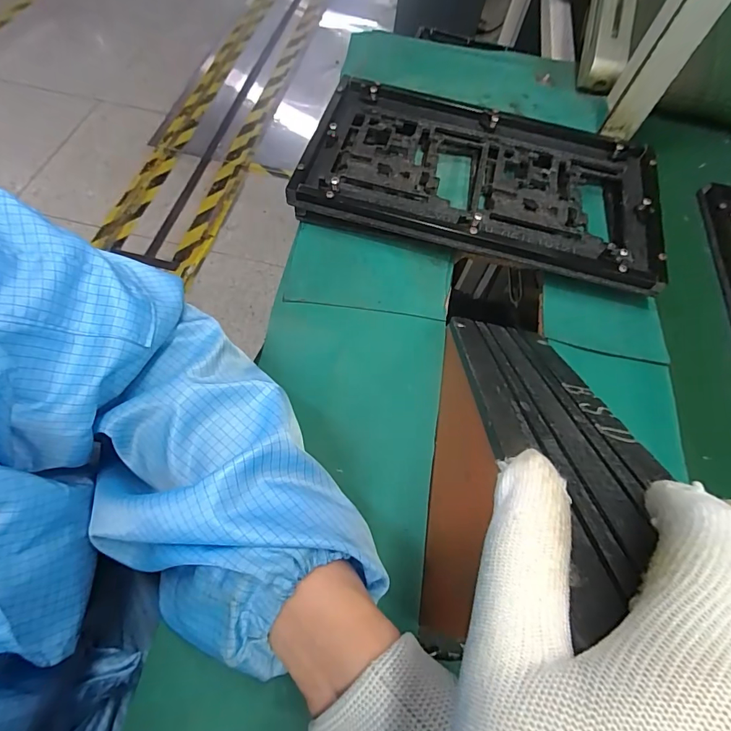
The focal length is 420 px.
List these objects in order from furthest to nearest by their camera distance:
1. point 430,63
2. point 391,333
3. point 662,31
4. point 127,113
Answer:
point 127,113 → point 430,63 → point 662,31 → point 391,333

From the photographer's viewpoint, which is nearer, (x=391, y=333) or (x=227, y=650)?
(x=227, y=650)

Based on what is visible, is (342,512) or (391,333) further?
(391,333)

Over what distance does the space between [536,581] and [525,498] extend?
22mm

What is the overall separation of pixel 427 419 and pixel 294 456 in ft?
0.40

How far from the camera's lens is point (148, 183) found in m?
1.39

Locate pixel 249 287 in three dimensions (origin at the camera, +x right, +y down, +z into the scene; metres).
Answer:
(-0.352, -0.237, 1.249)

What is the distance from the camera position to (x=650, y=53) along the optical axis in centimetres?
41.7

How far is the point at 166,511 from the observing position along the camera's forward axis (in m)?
0.21

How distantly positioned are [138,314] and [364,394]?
168 mm

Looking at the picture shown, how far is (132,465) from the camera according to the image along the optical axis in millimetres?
256

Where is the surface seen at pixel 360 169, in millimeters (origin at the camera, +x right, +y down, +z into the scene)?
(-6, -190, 403)

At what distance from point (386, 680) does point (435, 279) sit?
0.30 meters

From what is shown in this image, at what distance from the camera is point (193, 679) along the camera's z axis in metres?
0.23

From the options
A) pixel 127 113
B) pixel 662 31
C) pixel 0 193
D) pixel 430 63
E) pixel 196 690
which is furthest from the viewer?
pixel 127 113

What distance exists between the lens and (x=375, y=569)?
0.21 m

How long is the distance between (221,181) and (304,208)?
1266mm

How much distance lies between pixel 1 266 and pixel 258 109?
1816 millimetres

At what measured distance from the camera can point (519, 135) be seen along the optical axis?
442mm

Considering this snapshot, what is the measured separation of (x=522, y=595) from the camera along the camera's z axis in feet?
0.36

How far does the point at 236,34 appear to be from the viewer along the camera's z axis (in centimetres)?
187.6

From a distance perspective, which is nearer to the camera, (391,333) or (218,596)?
(218,596)

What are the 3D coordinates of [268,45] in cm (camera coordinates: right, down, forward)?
(-45.2, -147.7, 190.8)
